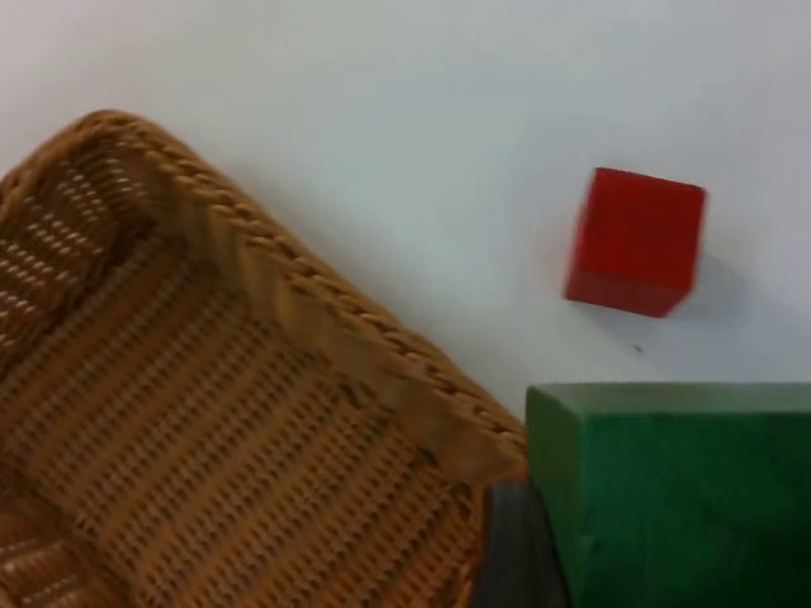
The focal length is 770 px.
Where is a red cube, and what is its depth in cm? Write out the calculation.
Position in the image: (635, 256)
Endpoints: (624, 309), (651, 177)
Size in the image = sqrt((651 - 624)^2 + (309 - 177)^2) = 135 px
True size ≈ 6.3 cm
Distance from the camera = focal length * true size / size in the image = 770 * 6.3 / 135 = 35.9 cm
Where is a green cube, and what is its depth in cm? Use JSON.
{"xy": [674, 487], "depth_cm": 8.5}
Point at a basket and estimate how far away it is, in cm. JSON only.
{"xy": [229, 433], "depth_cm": 36.3}
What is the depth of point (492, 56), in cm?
41.4
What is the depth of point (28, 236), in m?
0.35
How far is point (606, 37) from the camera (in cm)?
41.3
